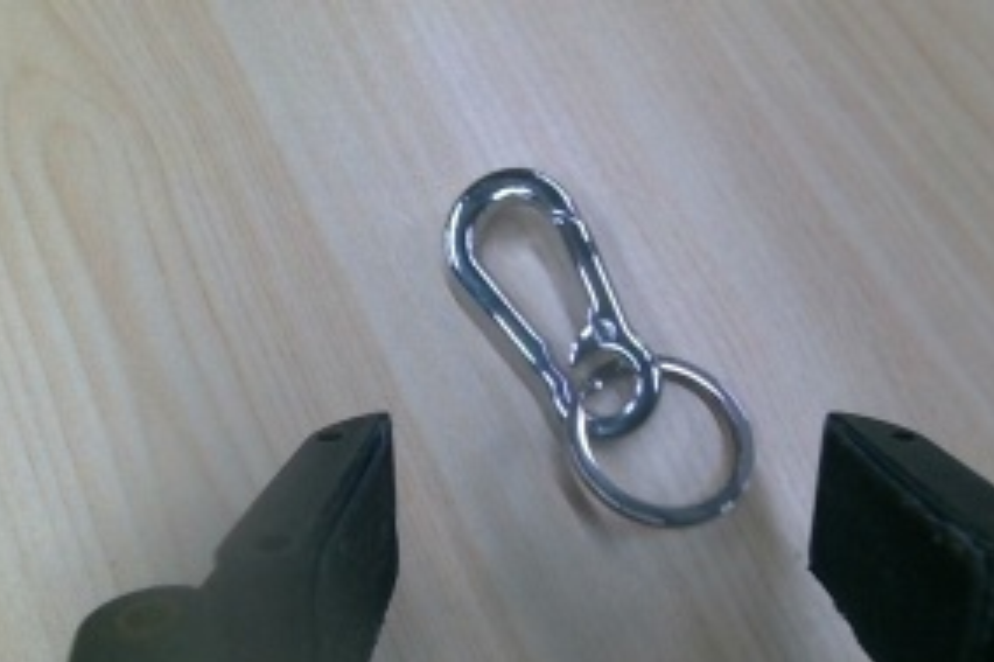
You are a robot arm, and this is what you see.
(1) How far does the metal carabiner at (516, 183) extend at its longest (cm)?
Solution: 5.0 cm.
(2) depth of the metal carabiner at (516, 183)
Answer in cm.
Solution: 13.2 cm.
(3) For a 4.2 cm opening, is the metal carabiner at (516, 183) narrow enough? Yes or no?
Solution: Yes.
